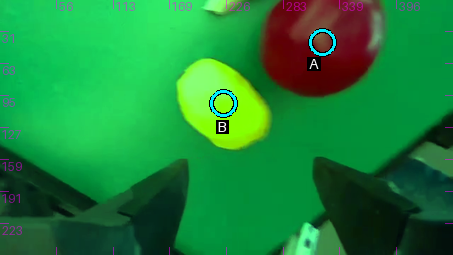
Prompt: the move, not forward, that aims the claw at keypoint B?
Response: 1.4 cm left; 2.2 cm up.

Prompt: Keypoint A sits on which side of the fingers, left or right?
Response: Right.

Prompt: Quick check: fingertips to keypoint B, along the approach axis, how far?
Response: 4.6 cm.

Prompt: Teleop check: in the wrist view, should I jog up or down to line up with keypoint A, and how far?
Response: 5.8 cm up.

